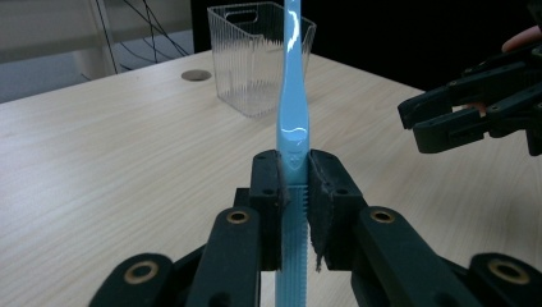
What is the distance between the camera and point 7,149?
0.281 metres

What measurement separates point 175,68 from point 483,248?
47.7 cm

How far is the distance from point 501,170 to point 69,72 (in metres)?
2.341

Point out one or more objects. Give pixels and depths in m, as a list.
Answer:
- small round grey disc (196,74): 0.462 m

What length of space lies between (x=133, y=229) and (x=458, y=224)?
0.922 ft

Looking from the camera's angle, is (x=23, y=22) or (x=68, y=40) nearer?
(x=23, y=22)

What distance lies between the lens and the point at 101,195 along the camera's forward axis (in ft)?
0.801

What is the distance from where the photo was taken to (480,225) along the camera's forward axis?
0.826ft

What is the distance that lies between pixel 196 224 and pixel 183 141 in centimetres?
11.9

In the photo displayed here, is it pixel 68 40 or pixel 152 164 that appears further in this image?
pixel 68 40

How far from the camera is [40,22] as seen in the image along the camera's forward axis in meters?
1.206

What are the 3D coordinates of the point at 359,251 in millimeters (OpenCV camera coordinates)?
(22, 25, 70)

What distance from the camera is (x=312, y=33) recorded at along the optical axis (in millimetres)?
349

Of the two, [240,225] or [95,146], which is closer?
[240,225]

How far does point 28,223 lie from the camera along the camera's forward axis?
0.706 feet

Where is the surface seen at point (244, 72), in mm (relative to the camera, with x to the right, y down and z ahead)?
(-31, -95, 325)

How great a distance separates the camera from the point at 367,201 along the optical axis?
10.35 inches

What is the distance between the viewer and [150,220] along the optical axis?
0.227 meters
